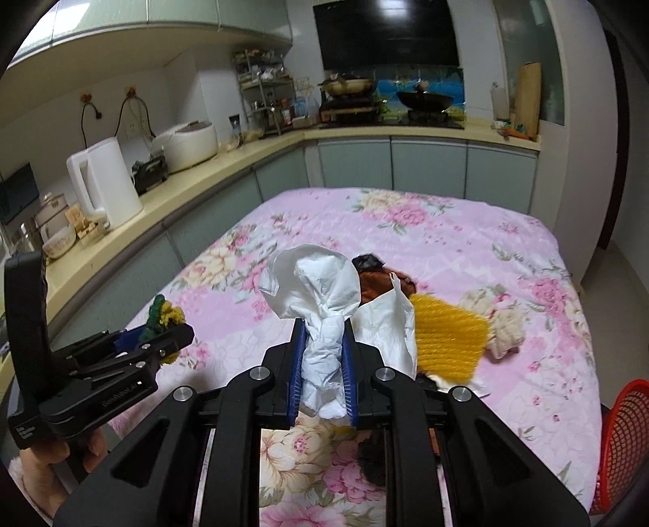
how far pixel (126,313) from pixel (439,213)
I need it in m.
0.704 meters
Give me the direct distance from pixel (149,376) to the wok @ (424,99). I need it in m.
1.348 meters
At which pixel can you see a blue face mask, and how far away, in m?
not found
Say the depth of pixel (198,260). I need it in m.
0.431 meters
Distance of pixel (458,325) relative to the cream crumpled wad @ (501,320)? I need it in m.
0.071 meters
